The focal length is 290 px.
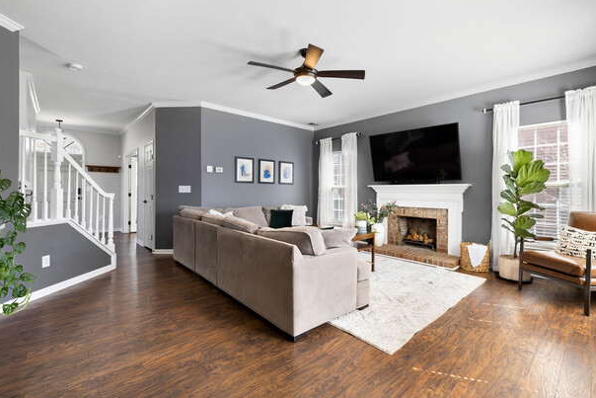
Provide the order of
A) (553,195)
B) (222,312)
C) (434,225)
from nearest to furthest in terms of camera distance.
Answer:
1. (222,312)
2. (553,195)
3. (434,225)

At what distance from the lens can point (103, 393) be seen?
5.57 ft

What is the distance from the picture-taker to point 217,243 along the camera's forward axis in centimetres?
321

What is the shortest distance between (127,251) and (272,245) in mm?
4297

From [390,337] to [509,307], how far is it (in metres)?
1.52

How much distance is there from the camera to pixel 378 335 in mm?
2275

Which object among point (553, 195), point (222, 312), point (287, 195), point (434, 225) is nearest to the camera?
point (222, 312)

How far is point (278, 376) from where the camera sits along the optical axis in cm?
182

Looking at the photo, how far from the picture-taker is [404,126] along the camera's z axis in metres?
5.28

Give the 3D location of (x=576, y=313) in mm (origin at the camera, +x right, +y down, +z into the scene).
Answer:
(2682, 1098, 2673)

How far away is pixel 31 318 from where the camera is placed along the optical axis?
104 inches

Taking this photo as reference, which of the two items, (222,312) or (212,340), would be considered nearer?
(212,340)

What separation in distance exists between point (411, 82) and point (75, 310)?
4.91m

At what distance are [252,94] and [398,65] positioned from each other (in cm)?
234

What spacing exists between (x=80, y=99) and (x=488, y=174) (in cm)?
690

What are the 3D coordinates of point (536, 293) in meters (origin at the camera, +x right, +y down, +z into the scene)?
(2.74, 1.08, 3.20)

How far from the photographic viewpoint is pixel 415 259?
4482 mm

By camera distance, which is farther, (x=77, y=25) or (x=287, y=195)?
(x=287, y=195)

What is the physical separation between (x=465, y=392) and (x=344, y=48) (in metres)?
3.22

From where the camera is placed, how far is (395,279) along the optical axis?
3623 mm

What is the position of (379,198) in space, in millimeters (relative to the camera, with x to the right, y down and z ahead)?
(1621, -24, 5594)

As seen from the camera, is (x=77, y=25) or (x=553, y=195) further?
(x=553, y=195)

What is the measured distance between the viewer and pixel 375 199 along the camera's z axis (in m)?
5.80
